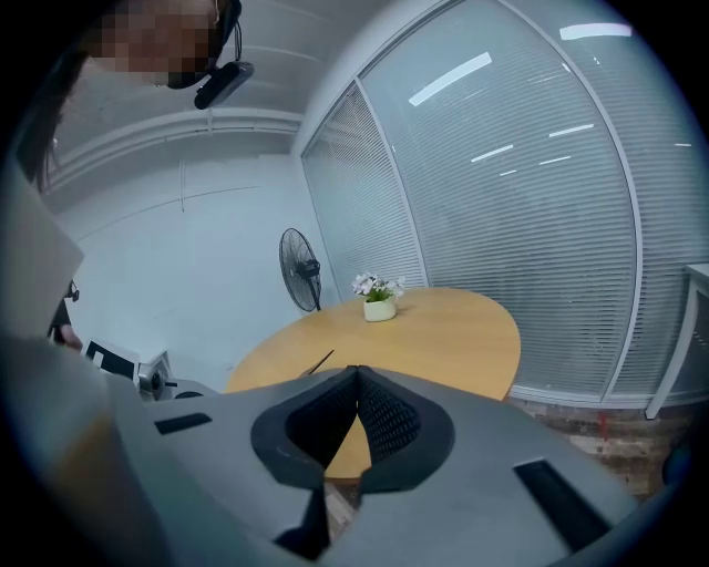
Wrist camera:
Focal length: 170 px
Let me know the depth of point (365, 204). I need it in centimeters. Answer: Around 118.2 centimeters
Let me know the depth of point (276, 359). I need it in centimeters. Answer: Around 51.7 centimeters
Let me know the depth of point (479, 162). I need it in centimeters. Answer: Around 56.5 centimeters
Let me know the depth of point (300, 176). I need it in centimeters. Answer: Around 171.7 centimeters
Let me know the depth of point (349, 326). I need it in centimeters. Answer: Around 66.6 centimeters
